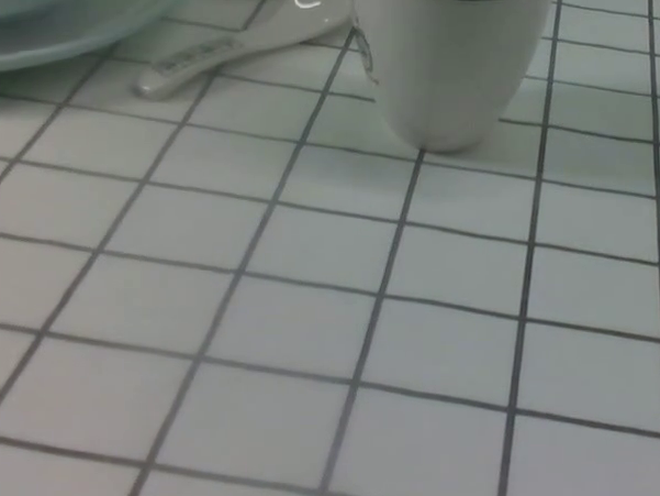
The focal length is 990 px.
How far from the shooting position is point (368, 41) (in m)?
0.370

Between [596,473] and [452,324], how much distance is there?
71 millimetres

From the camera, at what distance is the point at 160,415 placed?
0.300m

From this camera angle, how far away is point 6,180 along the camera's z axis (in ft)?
1.257

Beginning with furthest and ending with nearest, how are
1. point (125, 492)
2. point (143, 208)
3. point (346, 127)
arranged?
1. point (346, 127)
2. point (143, 208)
3. point (125, 492)

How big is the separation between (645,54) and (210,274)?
249mm

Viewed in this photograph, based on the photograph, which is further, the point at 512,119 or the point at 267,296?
the point at 512,119

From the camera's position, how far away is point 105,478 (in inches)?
11.19

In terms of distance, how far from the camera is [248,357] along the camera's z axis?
31.7cm

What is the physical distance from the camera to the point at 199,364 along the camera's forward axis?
315 mm

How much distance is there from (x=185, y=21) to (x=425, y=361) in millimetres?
235

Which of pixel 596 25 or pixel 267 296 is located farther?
pixel 596 25

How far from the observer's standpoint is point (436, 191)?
0.380 meters

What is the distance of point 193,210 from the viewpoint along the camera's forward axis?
371 mm

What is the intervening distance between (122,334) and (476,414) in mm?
112

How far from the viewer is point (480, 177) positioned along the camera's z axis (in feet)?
1.274

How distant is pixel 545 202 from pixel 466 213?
1.27 inches

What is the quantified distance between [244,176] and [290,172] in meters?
0.017

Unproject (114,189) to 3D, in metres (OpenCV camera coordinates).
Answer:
(-0.077, -0.021, 0.379)

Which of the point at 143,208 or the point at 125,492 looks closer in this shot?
the point at 125,492

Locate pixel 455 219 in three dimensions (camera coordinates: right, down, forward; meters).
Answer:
(0.046, -0.011, 0.369)

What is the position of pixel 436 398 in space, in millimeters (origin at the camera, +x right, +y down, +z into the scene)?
(32, 46, 303)

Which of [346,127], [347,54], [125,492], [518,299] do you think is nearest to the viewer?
[125,492]
